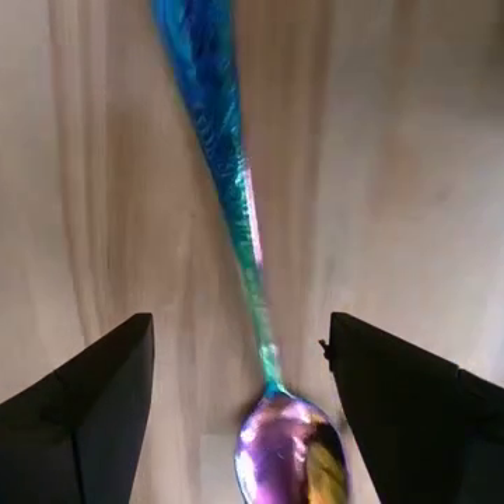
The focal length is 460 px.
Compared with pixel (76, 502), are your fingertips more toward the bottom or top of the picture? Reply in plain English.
The fingertips are closer to the top edge than pixel (76, 502).
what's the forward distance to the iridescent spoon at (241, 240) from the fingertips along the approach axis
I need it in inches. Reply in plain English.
Along where the gripper points, the separation between its tips and the iridescent spoon at (241, 240) is 0.5 inches.
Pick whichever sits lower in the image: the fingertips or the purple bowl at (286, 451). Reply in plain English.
In the image, the purple bowl at (286, 451) appears lower than the fingertips.
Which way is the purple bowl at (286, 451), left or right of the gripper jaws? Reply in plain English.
The lateral correction needed for the purple bowl at (286, 451) is to the right.
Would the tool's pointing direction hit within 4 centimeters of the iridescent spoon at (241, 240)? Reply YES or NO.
YES.
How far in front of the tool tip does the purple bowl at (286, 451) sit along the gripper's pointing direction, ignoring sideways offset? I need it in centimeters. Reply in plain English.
For the fingertips to be even with the purple bowl at (286, 451), the arm must advance 0.9 centimeters.
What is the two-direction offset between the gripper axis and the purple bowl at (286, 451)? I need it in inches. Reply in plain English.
To center the purple bowl at (286, 451) on the tool axis, the gripper moves 0.5 inches right and 1.8 inches down.
